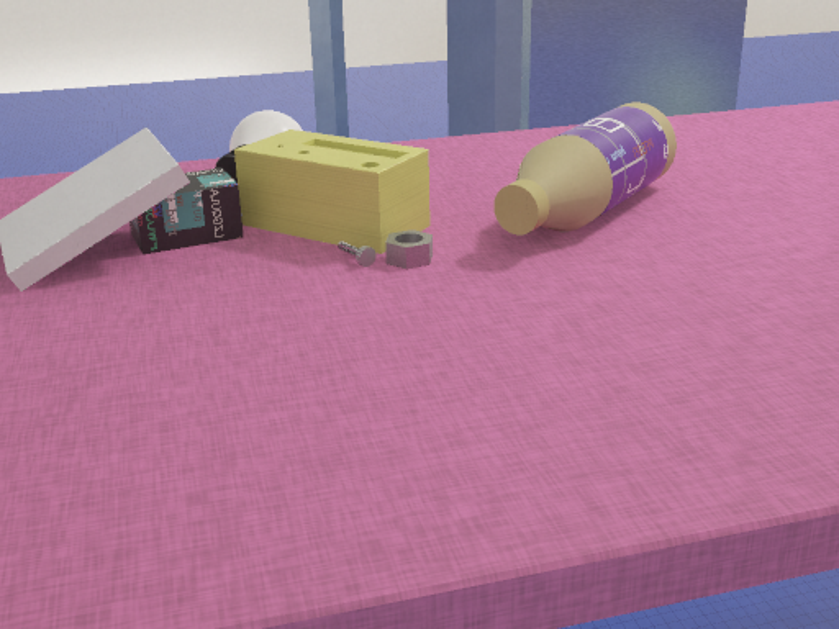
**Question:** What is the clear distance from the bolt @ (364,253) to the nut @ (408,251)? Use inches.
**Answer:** 0.2

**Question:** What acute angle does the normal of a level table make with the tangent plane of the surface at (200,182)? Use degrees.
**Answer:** 89

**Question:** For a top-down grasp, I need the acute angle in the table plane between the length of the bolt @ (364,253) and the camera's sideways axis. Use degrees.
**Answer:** 50

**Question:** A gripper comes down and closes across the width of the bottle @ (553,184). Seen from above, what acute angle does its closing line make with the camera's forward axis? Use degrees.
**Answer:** 55

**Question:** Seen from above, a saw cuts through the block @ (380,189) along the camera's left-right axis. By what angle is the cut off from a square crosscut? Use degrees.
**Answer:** 58

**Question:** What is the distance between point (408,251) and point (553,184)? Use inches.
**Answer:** 3.7

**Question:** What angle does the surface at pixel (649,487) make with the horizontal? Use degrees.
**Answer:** 0

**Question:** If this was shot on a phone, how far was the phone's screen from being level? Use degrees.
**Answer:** 65

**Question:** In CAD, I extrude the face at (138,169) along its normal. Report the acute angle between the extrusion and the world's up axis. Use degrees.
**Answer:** 26

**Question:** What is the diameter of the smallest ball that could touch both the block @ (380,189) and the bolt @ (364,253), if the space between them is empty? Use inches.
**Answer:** 0.4

